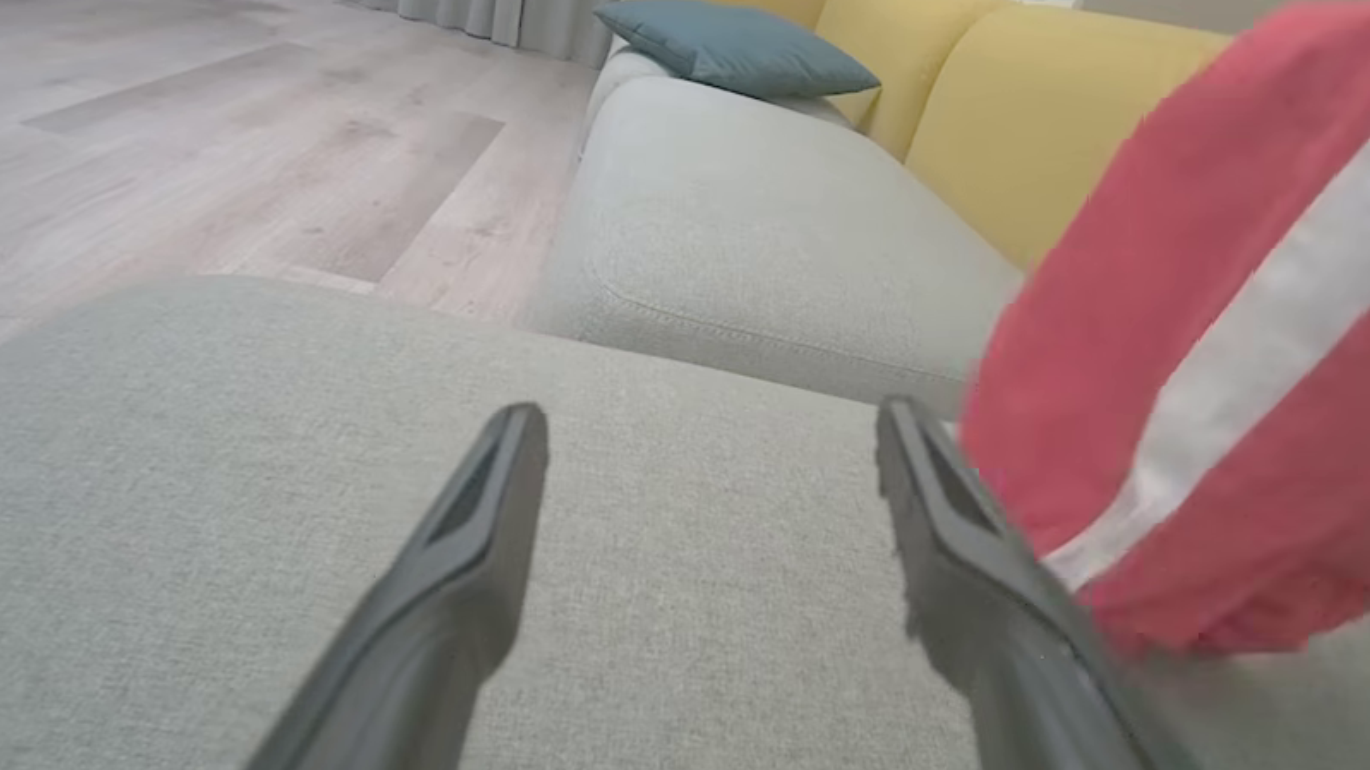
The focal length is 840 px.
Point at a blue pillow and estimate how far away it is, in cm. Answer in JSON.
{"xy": [724, 45], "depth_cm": 168.7}
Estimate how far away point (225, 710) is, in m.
0.224
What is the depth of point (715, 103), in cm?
143.6
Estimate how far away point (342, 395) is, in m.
0.372
